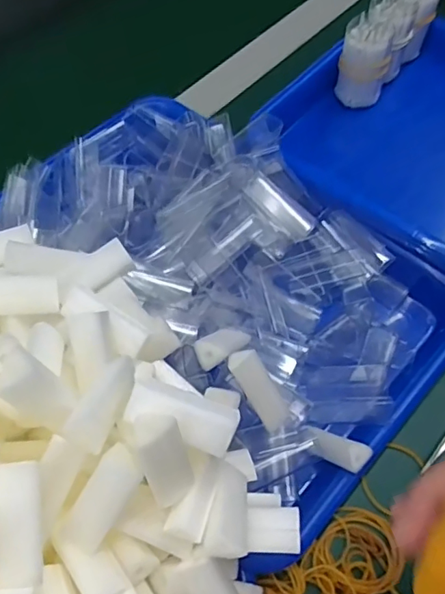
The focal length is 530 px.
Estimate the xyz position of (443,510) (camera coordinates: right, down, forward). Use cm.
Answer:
(8.4, 8.1, 19.6)

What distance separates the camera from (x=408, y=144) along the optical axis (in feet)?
1.819

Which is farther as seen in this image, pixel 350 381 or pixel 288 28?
pixel 288 28

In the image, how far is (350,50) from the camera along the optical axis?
0.460 m

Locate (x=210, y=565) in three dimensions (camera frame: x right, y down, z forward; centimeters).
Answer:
(-0.5, 12.1, 23.1)

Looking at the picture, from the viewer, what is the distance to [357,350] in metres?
0.349

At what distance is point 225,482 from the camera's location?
25.2 cm

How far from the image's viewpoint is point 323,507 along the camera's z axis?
0.977 feet

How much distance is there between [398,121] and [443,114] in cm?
4.2

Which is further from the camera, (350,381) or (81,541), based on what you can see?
(350,381)

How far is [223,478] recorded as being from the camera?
25.3 cm

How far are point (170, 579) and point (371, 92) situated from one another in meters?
0.428

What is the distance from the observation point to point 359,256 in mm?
388

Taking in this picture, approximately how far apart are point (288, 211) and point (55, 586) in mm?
280

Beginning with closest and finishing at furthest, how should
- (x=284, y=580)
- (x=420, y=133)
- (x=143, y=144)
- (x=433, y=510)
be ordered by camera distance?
(x=433, y=510) → (x=284, y=580) → (x=143, y=144) → (x=420, y=133)

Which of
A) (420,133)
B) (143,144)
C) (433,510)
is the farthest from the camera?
(420,133)

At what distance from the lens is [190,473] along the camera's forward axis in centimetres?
22.7

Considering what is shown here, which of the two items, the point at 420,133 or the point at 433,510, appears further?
the point at 420,133

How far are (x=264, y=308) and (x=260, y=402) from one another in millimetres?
85

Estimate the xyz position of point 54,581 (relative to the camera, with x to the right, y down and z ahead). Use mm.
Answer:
(-69, 116, 208)

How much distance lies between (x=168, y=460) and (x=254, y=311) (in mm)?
166

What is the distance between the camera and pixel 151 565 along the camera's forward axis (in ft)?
0.753

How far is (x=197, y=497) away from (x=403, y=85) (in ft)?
1.550
